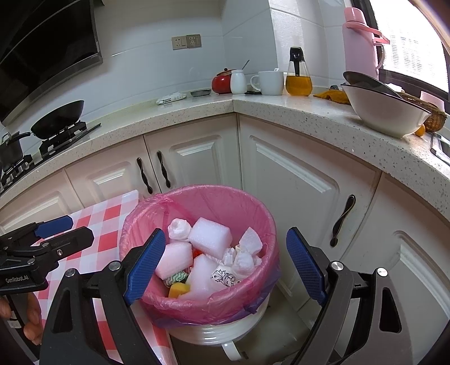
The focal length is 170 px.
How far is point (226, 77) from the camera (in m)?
0.711
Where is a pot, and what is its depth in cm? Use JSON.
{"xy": [221, 85], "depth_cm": 73.1}
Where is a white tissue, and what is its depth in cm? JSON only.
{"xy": [179, 230], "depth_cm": 31.4}
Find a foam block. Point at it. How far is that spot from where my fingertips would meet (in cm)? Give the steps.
Where the fingertips would meet: pixel (227, 233), depth ≈ 12.9 cm
Foam block: pixel (208, 236), depth ≈ 30.8 cm
Ahead = object depth − fingertip depth = 30.8 − 12.9 = 17.9 cm
Right of the fingertips ≈ -3.3 cm
Down from the fingertips ≈ 5.6 cm
Total distance = √(ahead² + right² + down²) = √(17.9² + (-3.3)² + 5.6²) = 19.0 cm
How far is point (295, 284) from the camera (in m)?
0.521
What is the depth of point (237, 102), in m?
0.442
